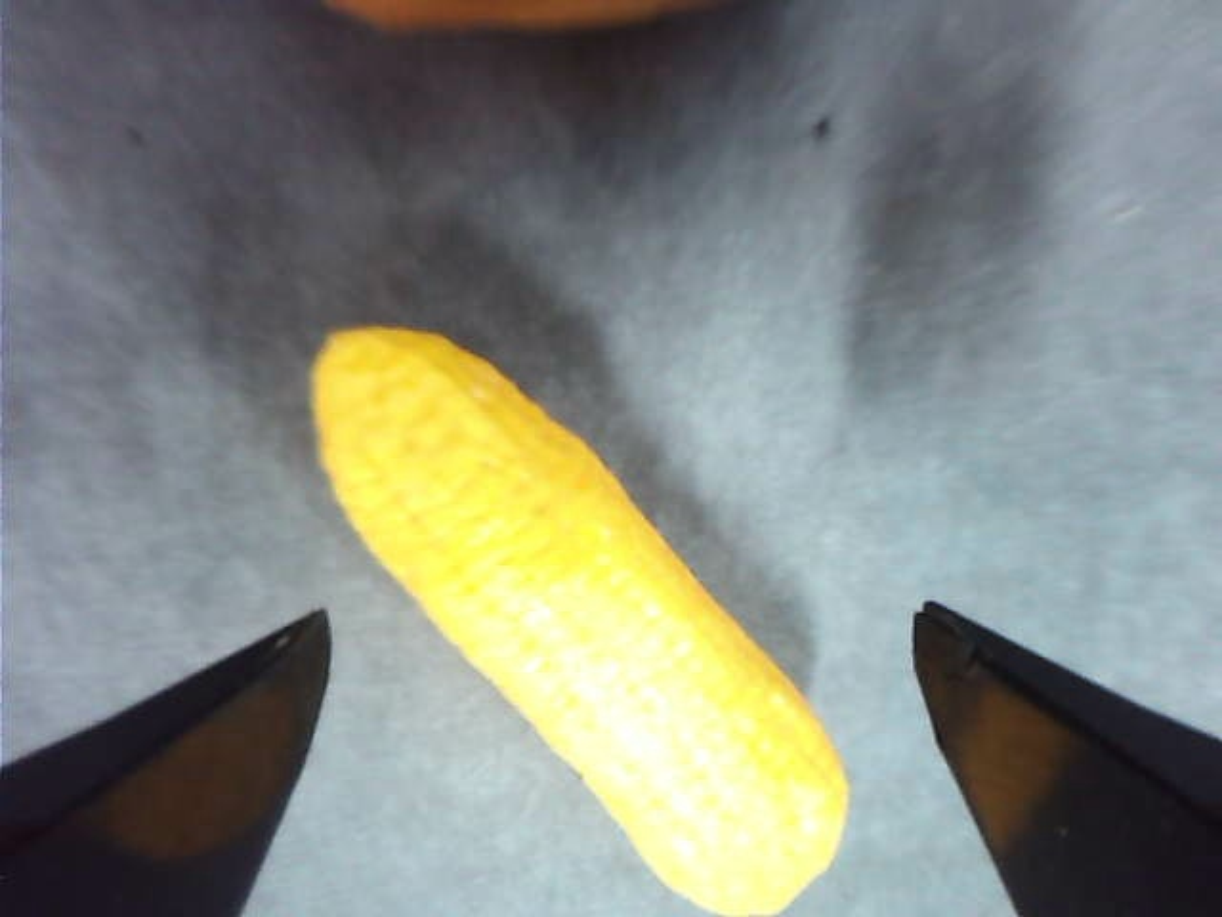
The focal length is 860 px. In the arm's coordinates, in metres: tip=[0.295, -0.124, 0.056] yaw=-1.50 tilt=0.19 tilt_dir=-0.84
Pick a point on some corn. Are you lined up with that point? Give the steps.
Corn: pixel (575, 612)
Where the gripper would land: (616, 609)
Error right in the image ≈ -0.007 m
Error up in the image ≈ 0.000 m
Image right, in the arm's axes = (cos(yaw), sin(yaw)) = (cos(-1.50), sin(-1.50)) = (0.071, -0.997)
Image up, in the arm's axes = (-sin(yaw), cos(yaw)) = (0.997, 0.071)
Move = error right × image right + error up × image up = -0.007 × (0.071, -0.997) + 0.000 × (0.997, 0.071) = (0.000, 0.007) m
Target = tip + move = (0.295, -0.124) + (0.000, 0.007) = (0.295, -0.117) m
Distance to move = √(0.000² + 0.007²) = 0.007 m
Lined up (within 0.02 m)? 0.007 < 0.02, so yes
